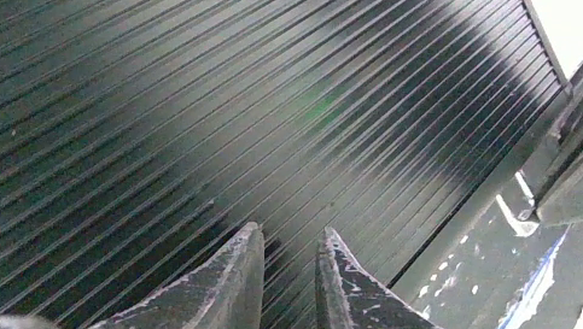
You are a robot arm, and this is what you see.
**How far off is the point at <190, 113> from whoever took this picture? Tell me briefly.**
Somewhere near 15.0 cm.

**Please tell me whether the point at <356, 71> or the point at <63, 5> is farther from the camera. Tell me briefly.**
The point at <356, 71> is the more distant one.

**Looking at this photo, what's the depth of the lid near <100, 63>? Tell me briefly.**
About 13.8 cm.

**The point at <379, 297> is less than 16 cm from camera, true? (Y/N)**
Y.

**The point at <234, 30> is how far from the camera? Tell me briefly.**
Roughly 16.1 cm from the viewpoint.

